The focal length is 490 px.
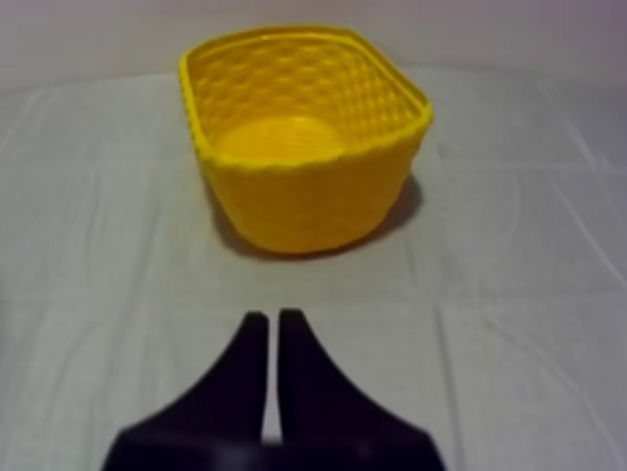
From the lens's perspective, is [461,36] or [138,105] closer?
[138,105]

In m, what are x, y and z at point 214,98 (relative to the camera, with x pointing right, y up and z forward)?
(-0.095, 0.133, 0.451)

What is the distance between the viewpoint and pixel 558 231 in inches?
15.99

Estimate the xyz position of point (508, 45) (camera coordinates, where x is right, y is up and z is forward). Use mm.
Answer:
(264, 253, 580)

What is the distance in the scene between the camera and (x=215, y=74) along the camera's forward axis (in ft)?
1.439

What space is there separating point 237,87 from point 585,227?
36.4 cm

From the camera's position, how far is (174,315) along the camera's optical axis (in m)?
0.343

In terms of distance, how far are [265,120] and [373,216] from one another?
185 mm

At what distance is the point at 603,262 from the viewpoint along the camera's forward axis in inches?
15.01

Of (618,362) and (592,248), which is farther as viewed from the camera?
(592,248)

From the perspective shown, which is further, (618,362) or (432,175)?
(432,175)

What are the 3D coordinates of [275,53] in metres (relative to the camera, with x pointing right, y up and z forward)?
(-0.036, 0.179, 0.455)

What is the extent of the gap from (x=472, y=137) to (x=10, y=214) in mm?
483

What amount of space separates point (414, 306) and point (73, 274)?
273mm

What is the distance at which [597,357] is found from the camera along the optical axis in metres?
0.318

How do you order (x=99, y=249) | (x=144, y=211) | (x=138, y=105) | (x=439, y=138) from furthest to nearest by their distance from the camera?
1. (x=138, y=105)
2. (x=439, y=138)
3. (x=144, y=211)
4. (x=99, y=249)

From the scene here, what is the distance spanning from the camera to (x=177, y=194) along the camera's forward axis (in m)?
0.429

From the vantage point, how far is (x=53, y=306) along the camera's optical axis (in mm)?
343

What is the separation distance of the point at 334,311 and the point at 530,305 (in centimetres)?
15.4

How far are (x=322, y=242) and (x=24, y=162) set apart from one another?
13.83 inches

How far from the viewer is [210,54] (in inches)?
16.55

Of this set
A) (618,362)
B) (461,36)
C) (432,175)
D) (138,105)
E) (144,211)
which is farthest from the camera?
(461,36)

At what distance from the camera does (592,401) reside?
11.58 inches
